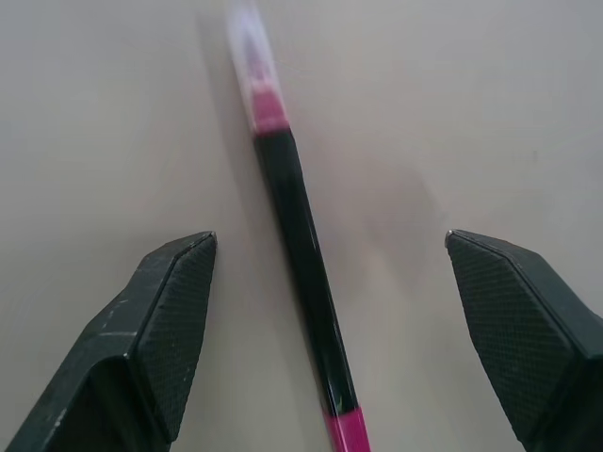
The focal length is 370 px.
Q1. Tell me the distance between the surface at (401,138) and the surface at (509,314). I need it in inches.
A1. 2.5

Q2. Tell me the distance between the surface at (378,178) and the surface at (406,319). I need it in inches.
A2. 1.8

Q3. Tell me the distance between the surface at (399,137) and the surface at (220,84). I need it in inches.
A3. 2.2

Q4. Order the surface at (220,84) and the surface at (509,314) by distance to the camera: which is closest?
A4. surface at (509,314)

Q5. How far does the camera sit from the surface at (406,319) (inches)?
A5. 4.5

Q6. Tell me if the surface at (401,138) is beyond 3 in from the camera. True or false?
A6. true

